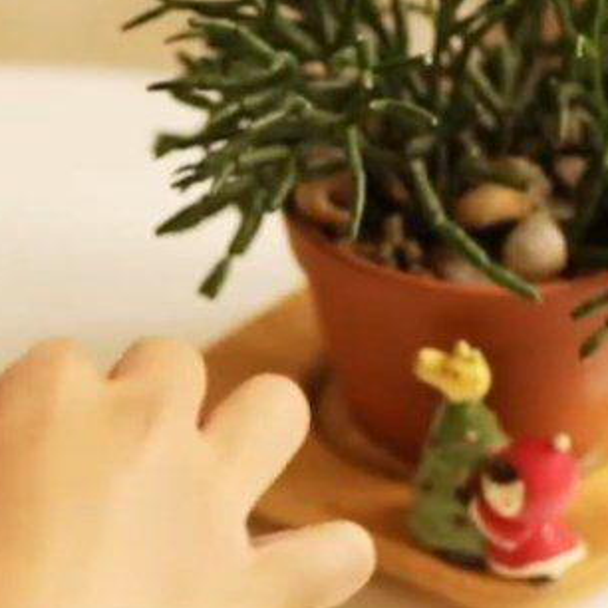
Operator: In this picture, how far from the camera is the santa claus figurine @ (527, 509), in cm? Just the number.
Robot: 75.9
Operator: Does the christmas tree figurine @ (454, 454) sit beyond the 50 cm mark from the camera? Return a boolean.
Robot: true
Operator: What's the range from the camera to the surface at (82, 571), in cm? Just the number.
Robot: 62.7
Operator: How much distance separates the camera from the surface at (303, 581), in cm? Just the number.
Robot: 65.6
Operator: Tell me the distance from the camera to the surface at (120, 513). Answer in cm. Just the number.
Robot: 63.9
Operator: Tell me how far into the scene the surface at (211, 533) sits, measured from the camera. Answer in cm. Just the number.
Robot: 64.8
